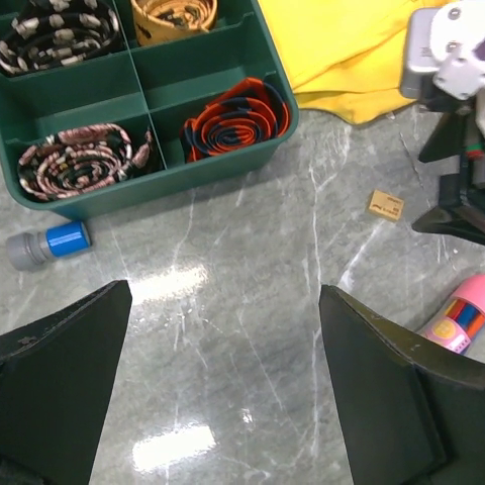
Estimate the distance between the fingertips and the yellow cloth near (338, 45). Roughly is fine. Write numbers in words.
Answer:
thirty-four centimetres
